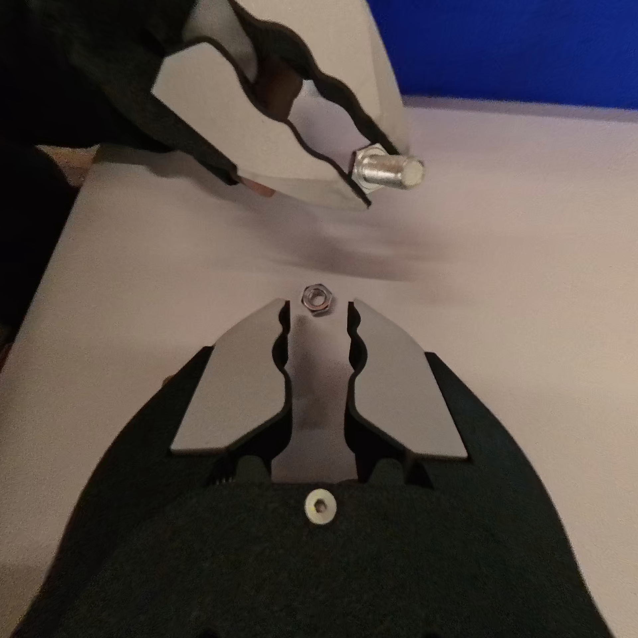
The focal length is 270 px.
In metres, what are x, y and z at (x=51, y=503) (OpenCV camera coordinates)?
(-0.137, 0.094, 0.137)

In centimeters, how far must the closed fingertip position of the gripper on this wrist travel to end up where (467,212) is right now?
12.1

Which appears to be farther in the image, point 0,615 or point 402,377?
point 0,615

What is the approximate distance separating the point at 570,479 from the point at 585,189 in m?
0.18

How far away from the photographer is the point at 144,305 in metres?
0.17

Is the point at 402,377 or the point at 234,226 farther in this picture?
the point at 234,226

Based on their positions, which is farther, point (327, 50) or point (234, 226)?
point (234, 226)

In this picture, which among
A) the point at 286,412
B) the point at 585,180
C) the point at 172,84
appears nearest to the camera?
the point at 286,412

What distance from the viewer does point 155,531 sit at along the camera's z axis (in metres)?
0.04

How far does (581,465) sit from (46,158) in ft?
1.41

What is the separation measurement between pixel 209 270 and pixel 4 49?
18.0cm

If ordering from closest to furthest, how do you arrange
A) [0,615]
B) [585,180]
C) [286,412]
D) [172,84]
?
[286,412], [172,84], [0,615], [585,180]

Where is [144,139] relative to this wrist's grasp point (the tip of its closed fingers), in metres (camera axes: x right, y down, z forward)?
(-0.122, -0.116, 0.045)

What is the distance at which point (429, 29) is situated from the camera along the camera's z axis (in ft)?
0.55

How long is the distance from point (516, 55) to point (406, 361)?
0.23m

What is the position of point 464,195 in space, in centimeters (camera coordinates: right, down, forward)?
(9.8, -8.4, 18.1)

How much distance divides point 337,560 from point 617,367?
19.1 cm

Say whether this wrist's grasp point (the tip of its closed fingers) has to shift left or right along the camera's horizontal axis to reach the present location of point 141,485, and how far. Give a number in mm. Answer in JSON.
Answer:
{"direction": "left", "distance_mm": 36}

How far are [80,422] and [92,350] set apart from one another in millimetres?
40

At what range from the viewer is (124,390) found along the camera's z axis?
152mm

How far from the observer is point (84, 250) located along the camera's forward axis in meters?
0.18

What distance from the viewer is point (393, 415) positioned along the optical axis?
0.227 ft

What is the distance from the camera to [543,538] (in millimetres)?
48

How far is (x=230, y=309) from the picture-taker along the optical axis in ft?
0.54

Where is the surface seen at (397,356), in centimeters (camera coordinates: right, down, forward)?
(2.6, 1.2, 8.8)

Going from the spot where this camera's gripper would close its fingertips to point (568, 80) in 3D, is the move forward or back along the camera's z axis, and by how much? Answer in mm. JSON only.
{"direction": "forward", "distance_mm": 40}

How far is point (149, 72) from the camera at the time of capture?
9.7cm
